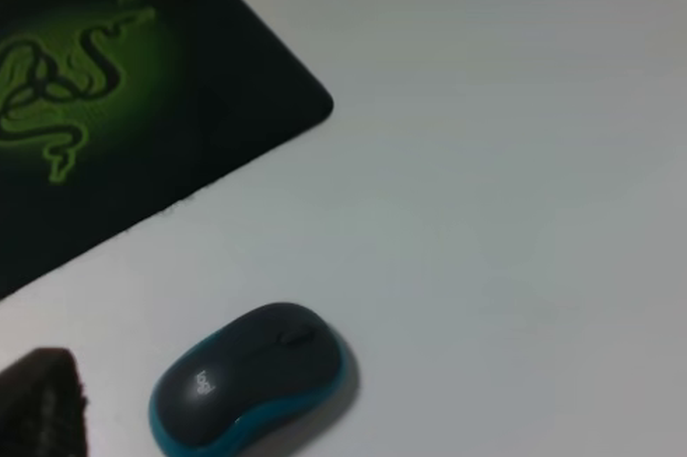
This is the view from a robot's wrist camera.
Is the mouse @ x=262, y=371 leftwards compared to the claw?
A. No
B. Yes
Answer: B
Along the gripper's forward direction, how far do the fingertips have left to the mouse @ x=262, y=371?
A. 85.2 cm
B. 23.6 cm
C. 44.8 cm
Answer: B
